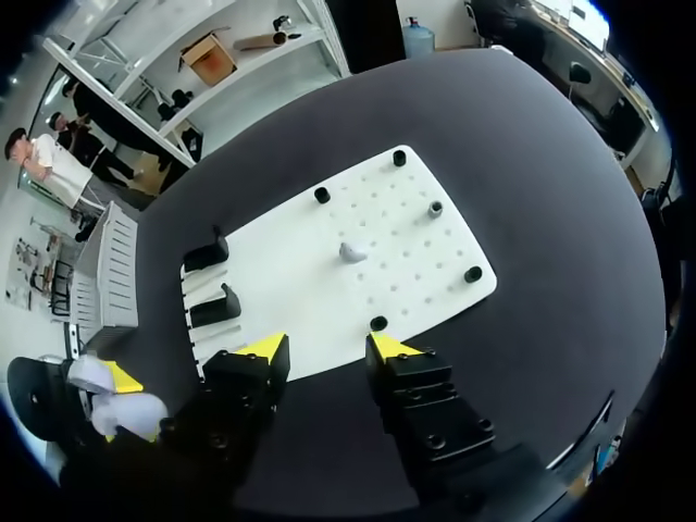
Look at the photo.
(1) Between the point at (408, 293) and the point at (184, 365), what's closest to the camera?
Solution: the point at (408, 293)
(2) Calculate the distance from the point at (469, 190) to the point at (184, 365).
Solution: 36.1cm
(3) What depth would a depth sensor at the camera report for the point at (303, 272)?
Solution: 19.5cm
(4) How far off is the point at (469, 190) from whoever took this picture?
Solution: 18.0cm
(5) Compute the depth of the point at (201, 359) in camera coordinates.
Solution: 19.9cm
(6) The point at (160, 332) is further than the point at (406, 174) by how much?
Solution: 3.8cm
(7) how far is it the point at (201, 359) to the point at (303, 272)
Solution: 15.3cm
